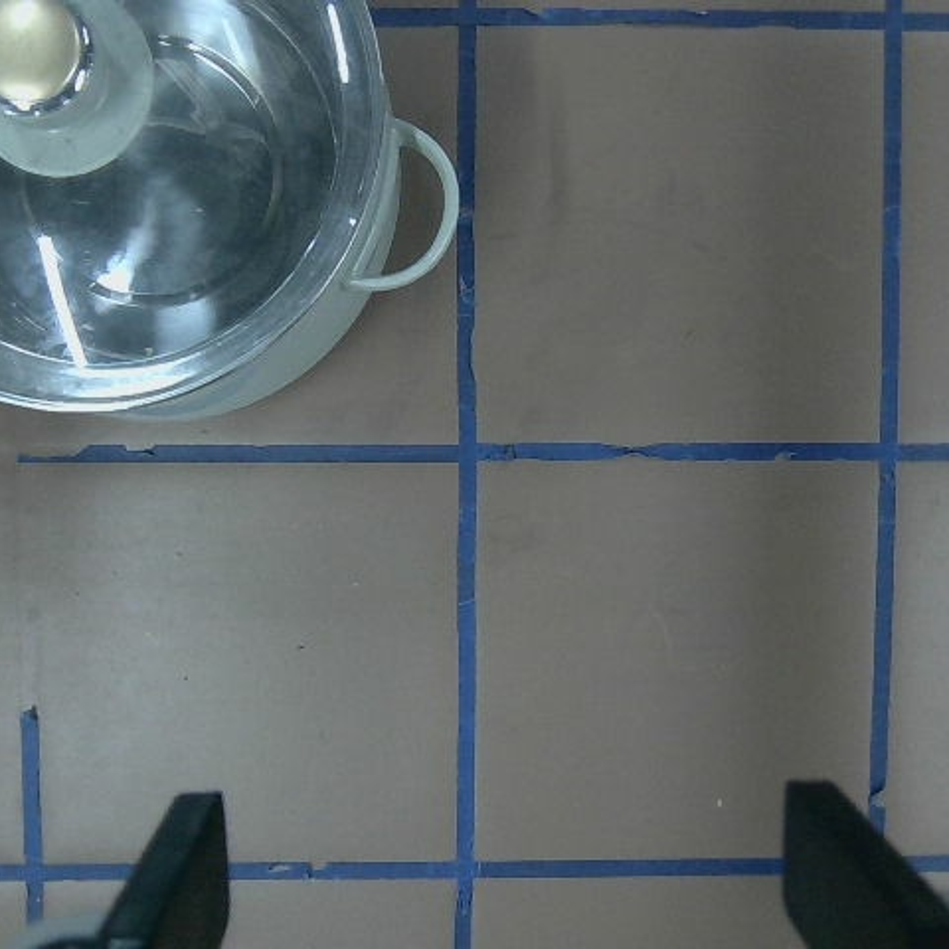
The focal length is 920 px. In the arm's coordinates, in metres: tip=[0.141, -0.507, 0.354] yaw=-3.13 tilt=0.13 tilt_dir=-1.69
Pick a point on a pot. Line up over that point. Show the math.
Pot: pixel (91, 206)
Going straight down, the gripper lands at: (445, 586)
Gap right in the image ≈ -0.157 m
Gap up in the image ≈ 0.184 m
Image right, in the arm's axes = (cos(yaw), sin(yaw)) = (cos(-3.13), sin(-3.13)) = (-1.000, -0.012)
Image up, in the arm's axes = (-sin(yaw), cos(yaw)) = (0.012, -1.000)
Move = gap right * image right + gap up * image up = -0.157 * (-1.000, -0.012) + 0.184 * (0.012, -1.000) = (0.159, -0.182) m
New position = tip + move = (0.141, -0.507) + (0.159, -0.182) = (0.300, -0.689) m
Length of the move = sqrt(0.159^2 + (-0.182)^2) = 0.242 m
Already lined up (within 0.02 m)? 0.242 >= 0.02, so no
